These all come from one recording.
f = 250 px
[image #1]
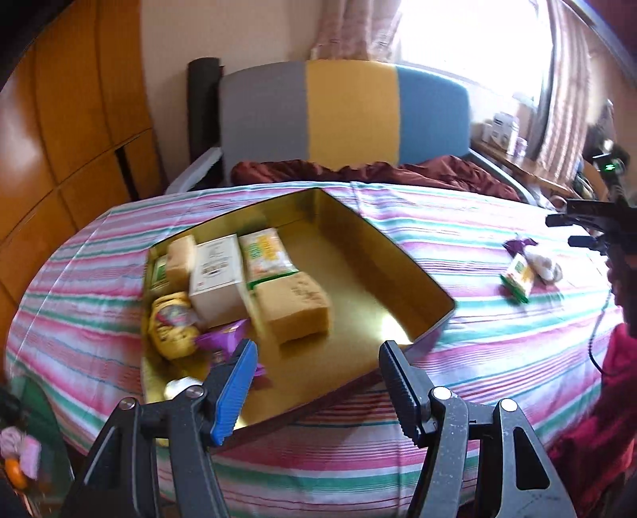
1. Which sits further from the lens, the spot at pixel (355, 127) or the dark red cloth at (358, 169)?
the spot at pixel (355, 127)
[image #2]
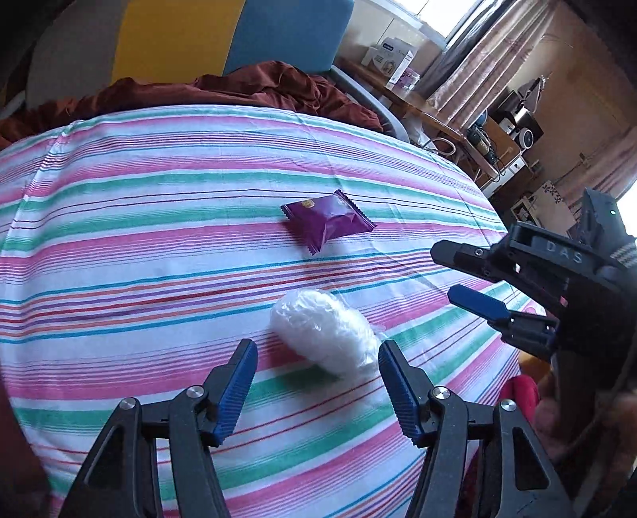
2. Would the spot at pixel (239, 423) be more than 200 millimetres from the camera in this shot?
no
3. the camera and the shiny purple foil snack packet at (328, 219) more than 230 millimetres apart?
no
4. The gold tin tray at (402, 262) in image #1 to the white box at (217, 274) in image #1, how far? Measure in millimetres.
196 millimetres
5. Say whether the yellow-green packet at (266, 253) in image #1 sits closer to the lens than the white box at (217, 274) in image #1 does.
no
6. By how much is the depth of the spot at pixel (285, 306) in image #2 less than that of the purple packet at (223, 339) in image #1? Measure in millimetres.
55 millimetres
